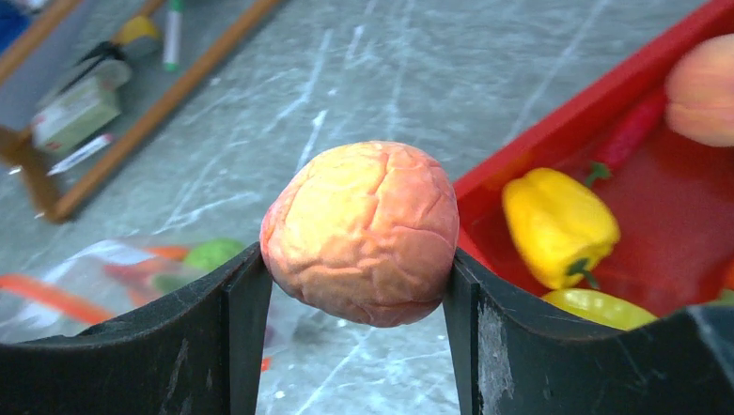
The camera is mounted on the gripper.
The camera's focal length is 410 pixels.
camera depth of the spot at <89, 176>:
544 mm
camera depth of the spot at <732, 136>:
285 mm
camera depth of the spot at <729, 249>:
306 mm
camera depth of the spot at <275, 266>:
125 mm
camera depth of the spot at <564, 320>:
74 mm
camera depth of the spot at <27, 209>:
606 mm
